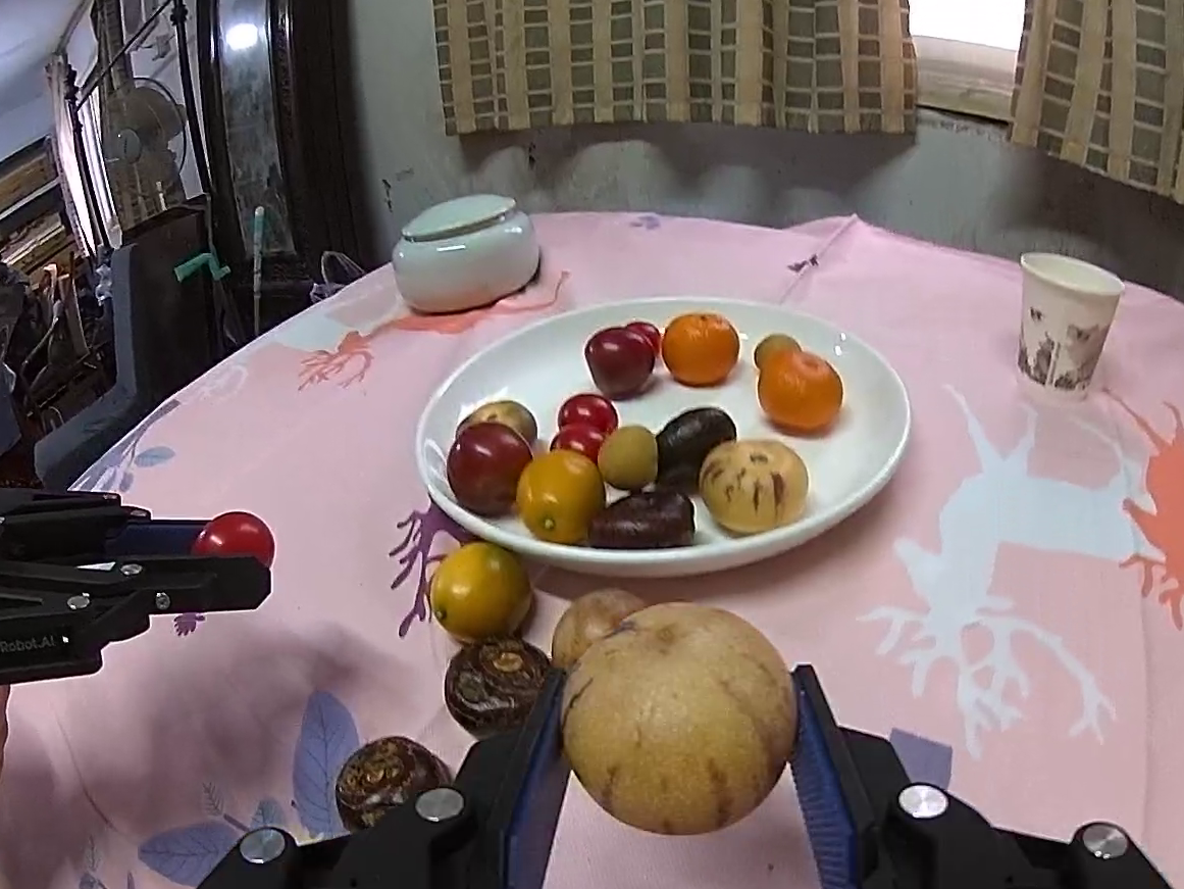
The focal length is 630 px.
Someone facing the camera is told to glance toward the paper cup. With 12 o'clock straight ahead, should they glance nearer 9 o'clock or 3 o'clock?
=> 9 o'clock
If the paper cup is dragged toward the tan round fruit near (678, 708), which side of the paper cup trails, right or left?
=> right
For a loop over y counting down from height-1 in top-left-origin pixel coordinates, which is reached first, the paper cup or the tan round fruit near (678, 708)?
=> the tan round fruit
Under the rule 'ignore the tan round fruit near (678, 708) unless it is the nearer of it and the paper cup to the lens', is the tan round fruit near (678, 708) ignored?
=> no
